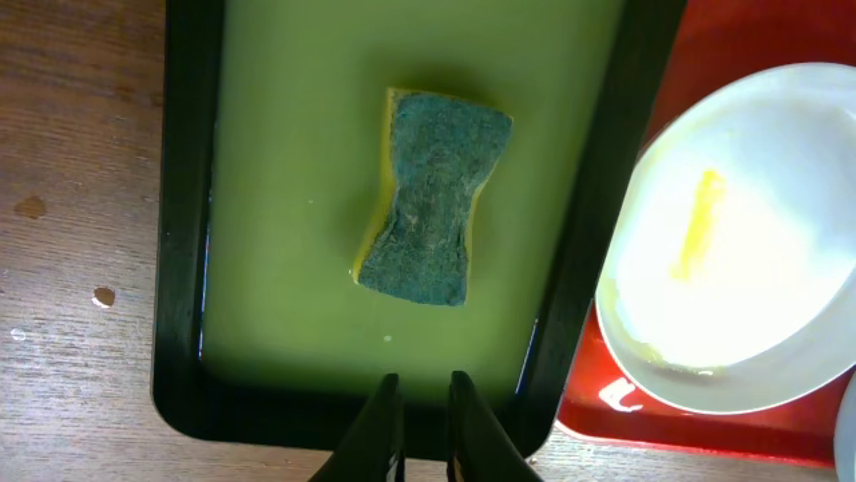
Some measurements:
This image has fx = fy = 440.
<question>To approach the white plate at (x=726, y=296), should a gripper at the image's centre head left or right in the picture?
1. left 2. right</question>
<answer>2. right</answer>
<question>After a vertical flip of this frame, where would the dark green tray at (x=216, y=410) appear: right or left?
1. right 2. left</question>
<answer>2. left</answer>
